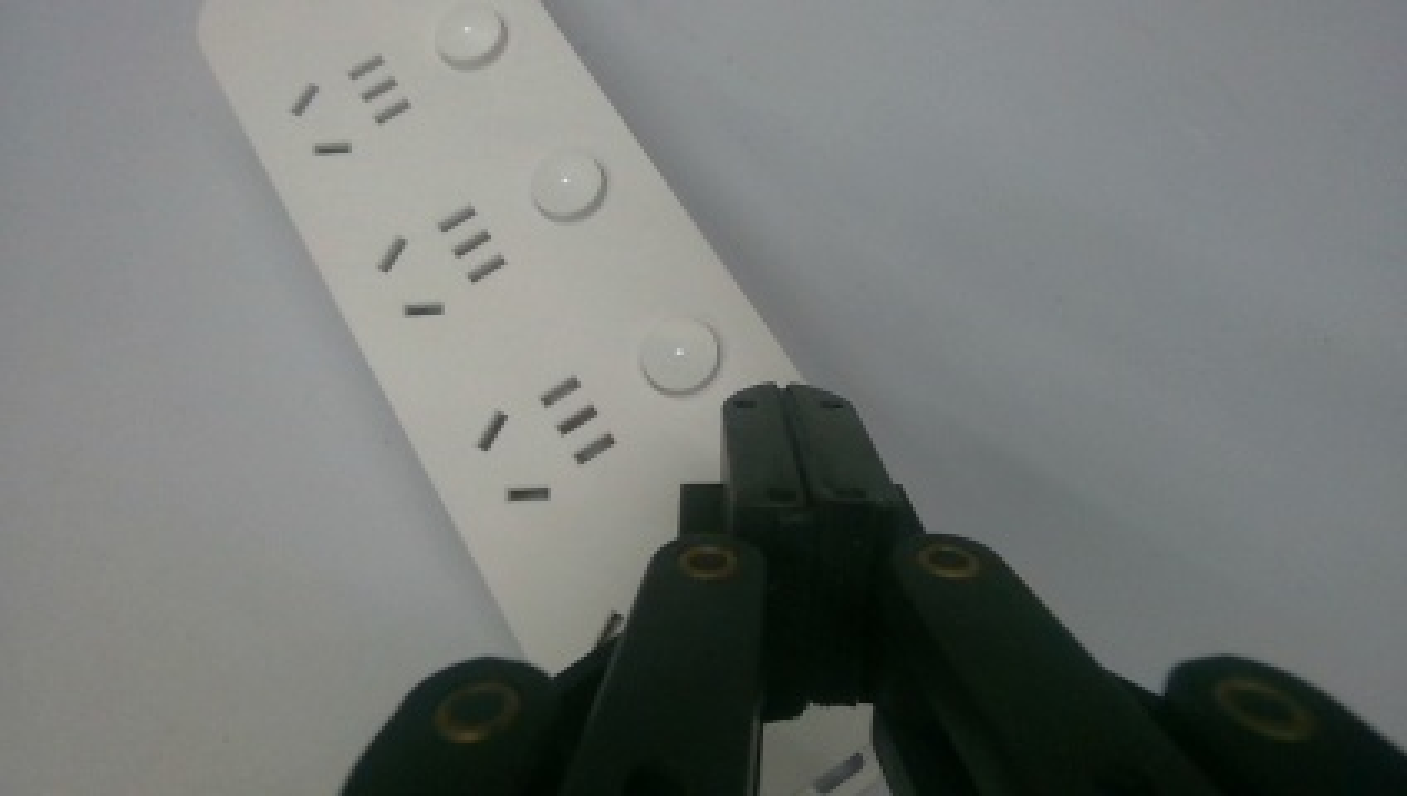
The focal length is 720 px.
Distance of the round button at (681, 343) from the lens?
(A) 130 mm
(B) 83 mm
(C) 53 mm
A
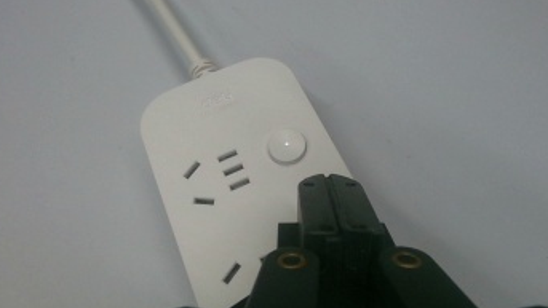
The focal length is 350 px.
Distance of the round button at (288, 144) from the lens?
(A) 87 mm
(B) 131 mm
B
